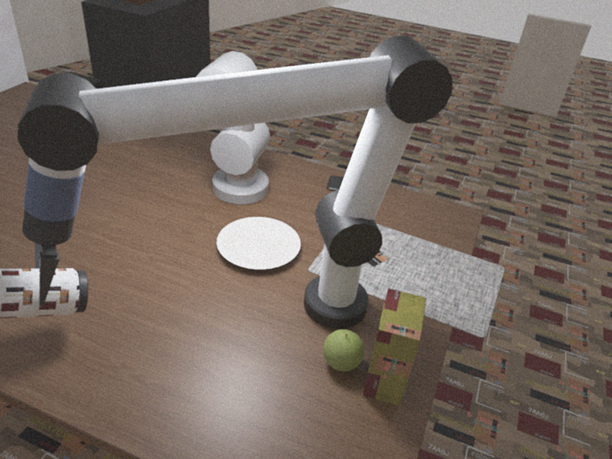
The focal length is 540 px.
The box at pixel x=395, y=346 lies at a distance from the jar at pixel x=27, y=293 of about 591 millimeters.
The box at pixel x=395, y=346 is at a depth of 832 millimeters.
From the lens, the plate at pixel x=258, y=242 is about 1223 millimeters away.
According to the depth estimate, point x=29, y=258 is 1126 millimeters from the camera.
